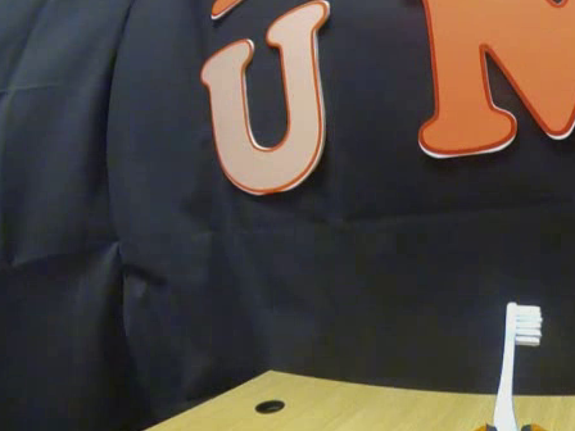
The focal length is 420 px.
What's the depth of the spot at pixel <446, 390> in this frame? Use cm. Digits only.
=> 53.5
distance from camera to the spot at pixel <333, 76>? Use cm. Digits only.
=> 51.2
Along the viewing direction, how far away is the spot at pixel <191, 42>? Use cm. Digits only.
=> 72.1
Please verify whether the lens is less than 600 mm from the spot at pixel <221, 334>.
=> No.
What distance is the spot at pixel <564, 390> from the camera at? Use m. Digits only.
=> 0.406
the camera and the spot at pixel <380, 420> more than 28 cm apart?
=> Yes.
